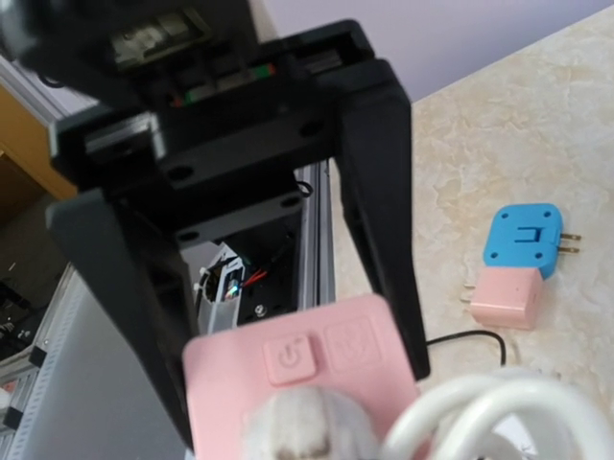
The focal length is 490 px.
the spot at pixel [231, 380] camera distance: 125 mm.
the spot at pixel [85, 405] depth value: 584 mm.
the spot at pixel [366, 418] z distance from camera: 109 mm.
the spot at pixel [75, 19] z distance from camera: 60 mm.
the spot at pixel [24, 285] depth (from camera): 3095 mm.
depth at the spot at pixel [207, 210]: 170 mm.
distance from camera to the spot at pixel [98, 235]: 124 mm.
